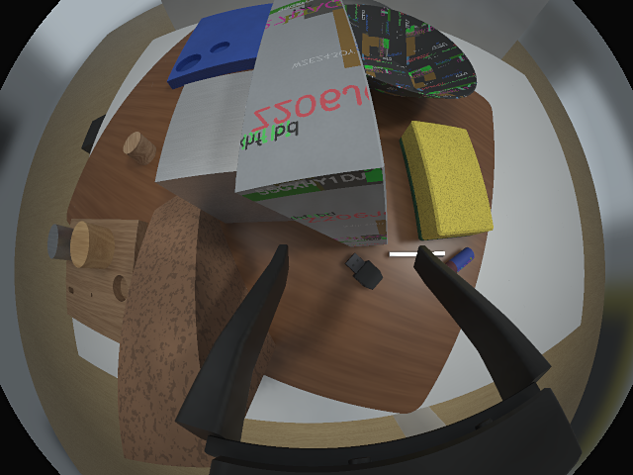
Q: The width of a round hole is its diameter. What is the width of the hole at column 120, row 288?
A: 27mm
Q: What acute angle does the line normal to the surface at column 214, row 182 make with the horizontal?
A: 0 degrees
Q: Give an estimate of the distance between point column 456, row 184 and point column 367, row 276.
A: 110mm
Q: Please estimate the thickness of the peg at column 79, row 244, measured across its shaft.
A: 46mm
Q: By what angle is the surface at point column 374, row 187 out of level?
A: 90 degrees
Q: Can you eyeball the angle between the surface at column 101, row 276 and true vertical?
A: 90 degrees
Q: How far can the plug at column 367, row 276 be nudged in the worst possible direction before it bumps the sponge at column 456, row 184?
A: 50mm
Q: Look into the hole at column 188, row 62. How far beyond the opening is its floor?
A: 11mm
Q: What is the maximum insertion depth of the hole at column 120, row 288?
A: 12mm
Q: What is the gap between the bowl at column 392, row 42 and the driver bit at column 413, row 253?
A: 136mm
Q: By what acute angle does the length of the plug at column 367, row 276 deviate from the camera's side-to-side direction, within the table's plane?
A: 43 degrees
